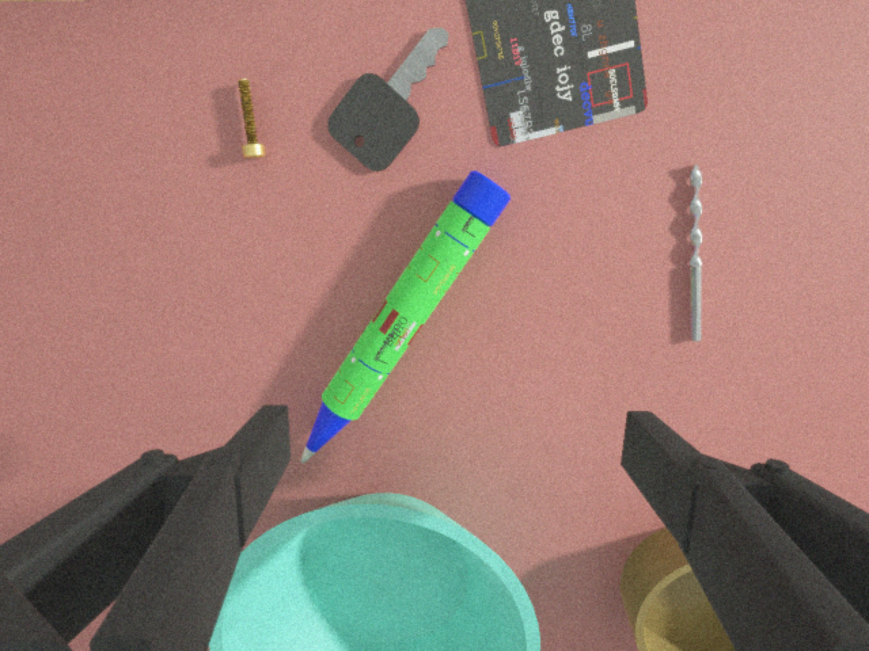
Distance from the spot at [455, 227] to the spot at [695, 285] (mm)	92mm
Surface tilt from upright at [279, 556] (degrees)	28°
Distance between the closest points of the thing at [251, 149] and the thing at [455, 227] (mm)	63mm
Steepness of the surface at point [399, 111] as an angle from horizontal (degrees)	0°
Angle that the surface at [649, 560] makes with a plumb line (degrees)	4°
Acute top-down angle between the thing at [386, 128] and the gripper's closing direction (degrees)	51°
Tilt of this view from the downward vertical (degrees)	14°
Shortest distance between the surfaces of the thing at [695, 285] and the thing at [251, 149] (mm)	149mm
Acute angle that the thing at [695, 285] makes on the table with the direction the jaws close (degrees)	82°
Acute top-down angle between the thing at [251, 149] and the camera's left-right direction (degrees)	86°
